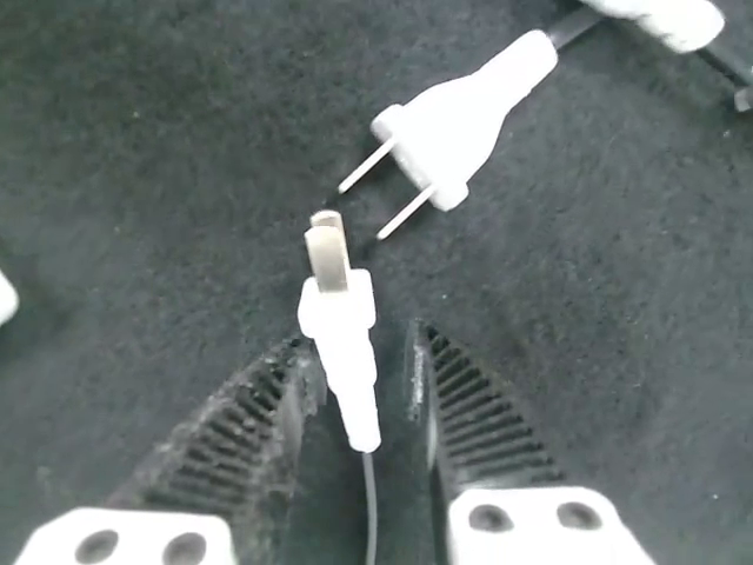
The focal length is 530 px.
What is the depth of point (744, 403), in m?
0.150
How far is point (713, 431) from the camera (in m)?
0.150
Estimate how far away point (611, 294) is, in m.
0.135
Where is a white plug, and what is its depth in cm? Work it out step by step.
Location: (440, 135)
Edge pixels: (430, 88), (475, 172)
Apparent size = √((475 − 430)² + (172 − 88)²) = 95 px
True size ≈ 1.9 cm
Depth = focal length × true size / apparent size = 530 × 1.9 / 95 = 10.6 cm
